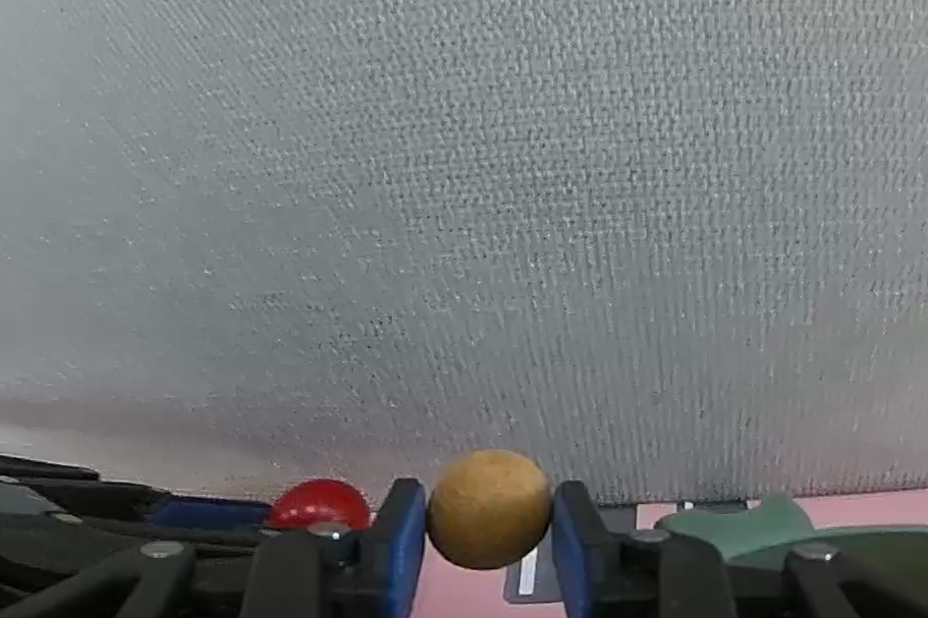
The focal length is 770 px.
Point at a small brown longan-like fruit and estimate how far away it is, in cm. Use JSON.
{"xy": [488, 508], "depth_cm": 13.6}
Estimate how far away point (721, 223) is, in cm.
20.2
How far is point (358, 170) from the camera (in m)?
0.212
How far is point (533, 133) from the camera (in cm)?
20.1
